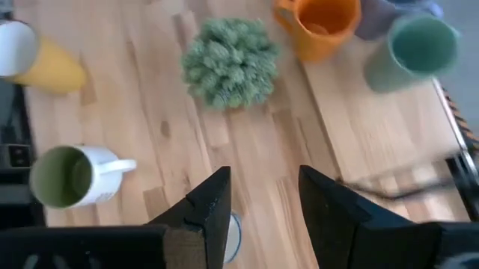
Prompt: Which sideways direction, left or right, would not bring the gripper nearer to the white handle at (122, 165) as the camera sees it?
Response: right

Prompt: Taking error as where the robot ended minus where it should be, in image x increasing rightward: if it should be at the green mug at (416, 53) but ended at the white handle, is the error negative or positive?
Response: negative

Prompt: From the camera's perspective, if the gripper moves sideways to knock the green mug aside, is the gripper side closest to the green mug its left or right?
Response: right

